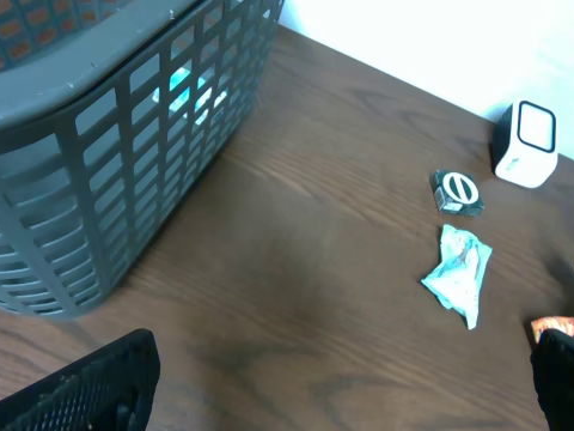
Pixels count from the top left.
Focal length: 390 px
Where's the crinkled turquoise plastic packet relative to the claw, left or right? Tell me briefly.
Answer:
From what I can see, right.
Estimate the left/right move needed to align the gripper with the grey basket @ (93, 129). Round it. Tell me briefly.
Answer:
11 centimeters to the left, roughly.
In the hand cam, gripper up or down to aim squarely at the grey basket @ (93, 129)? Answer in a sentence.
Answer:
Shift up.
How far does the TCP still need to travel forward to reach the level of the crinkled turquoise plastic packet? Round it. Tell me briefly.
Answer:
30 centimeters from the fingertips.
How far ahead of your fingertips is the grey basket @ (93, 129), counting only the way the gripper faces? Round it. Tell me briefly.
Answer:
Estimated 11 centimeters.
